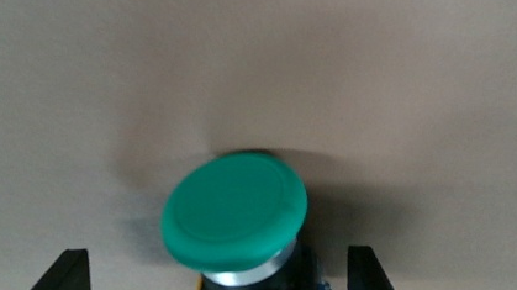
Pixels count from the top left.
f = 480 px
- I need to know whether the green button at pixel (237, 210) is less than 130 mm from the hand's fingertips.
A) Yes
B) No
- A
